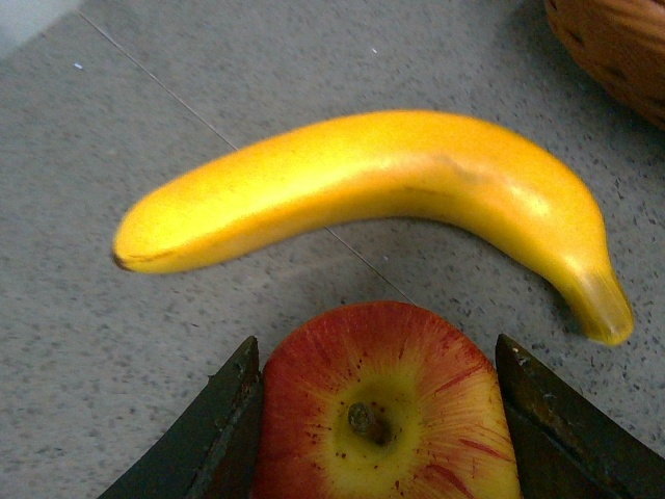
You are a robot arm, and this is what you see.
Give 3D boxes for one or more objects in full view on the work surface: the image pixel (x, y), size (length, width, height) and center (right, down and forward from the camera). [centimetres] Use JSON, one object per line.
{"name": "yellow banana", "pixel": [484, 179], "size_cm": [18.0, 6.7, 4.0], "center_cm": [1.1, -1.2, 16.0]}

